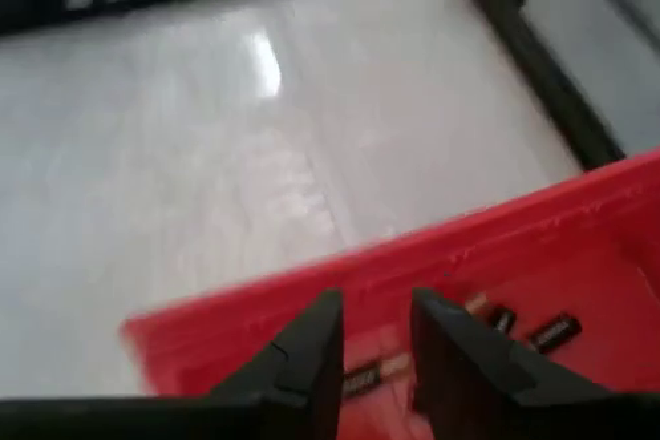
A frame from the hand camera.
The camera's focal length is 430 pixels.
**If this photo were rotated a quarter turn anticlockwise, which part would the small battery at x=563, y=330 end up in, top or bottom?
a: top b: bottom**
a

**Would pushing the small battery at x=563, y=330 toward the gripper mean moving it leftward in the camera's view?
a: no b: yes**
b

